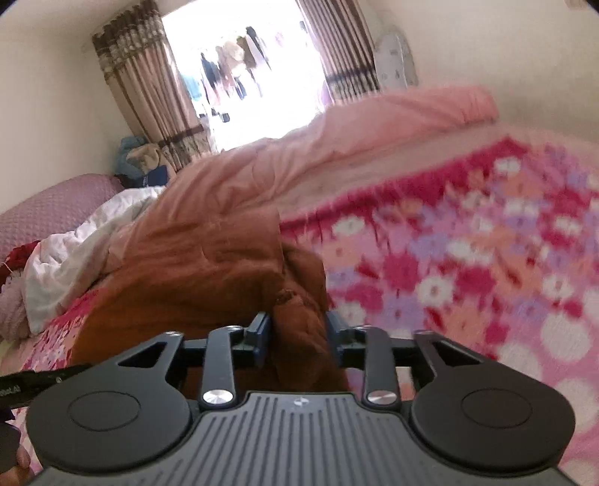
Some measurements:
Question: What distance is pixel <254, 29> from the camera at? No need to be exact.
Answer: 223 cm.

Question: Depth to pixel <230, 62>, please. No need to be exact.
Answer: 242 cm.

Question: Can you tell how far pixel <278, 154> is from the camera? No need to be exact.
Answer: 78 cm.

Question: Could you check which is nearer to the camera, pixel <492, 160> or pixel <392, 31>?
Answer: Pixel <492, 160>.

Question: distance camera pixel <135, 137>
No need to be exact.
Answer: 219 cm.

